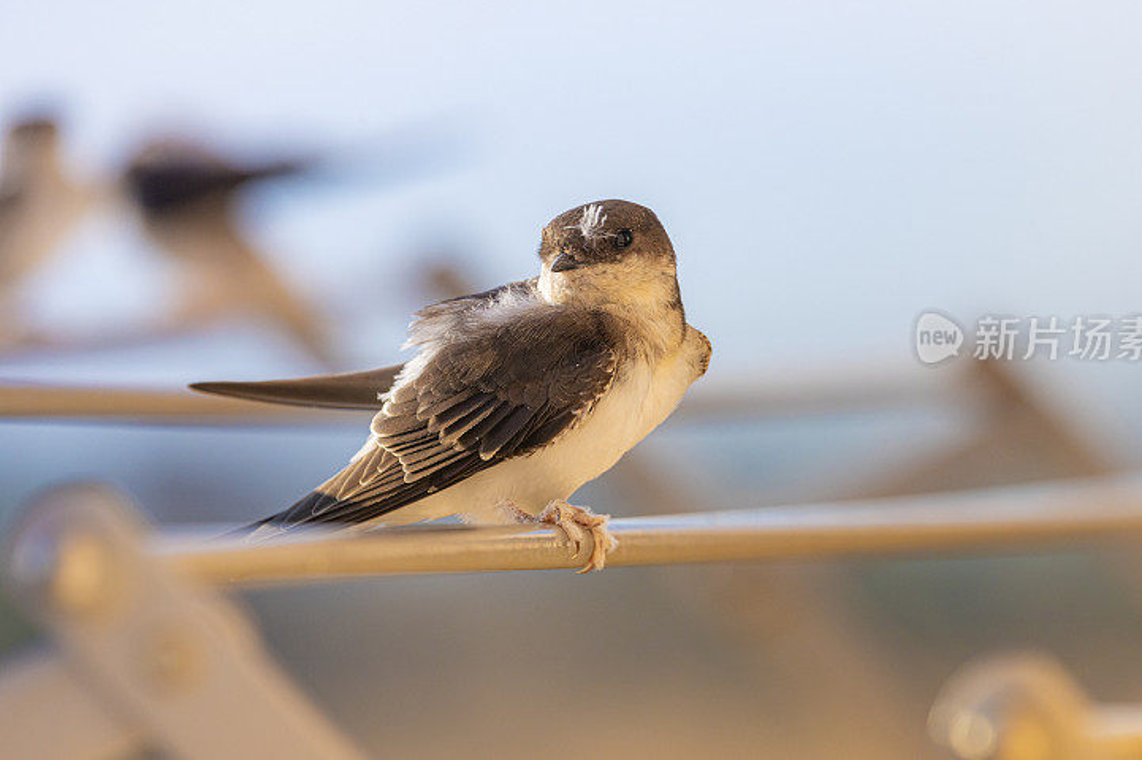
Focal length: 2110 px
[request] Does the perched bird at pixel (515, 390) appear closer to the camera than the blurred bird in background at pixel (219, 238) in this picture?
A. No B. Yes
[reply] B. Yes
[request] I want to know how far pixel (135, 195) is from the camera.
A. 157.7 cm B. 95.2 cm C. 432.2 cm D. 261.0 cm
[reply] B. 95.2 cm
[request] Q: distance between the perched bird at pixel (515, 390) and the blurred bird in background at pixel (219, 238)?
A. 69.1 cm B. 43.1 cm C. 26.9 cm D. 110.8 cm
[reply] B. 43.1 cm
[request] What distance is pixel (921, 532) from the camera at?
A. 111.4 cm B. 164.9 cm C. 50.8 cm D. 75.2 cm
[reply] C. 50.8 cm
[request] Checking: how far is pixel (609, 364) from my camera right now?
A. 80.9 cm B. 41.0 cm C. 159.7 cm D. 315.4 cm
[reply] B. 41.0 cm
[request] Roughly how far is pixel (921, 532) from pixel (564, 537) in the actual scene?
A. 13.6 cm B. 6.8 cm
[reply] A. 13.6 cm
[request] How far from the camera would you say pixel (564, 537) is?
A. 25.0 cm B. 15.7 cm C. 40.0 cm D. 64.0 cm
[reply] C. 40.0 cm
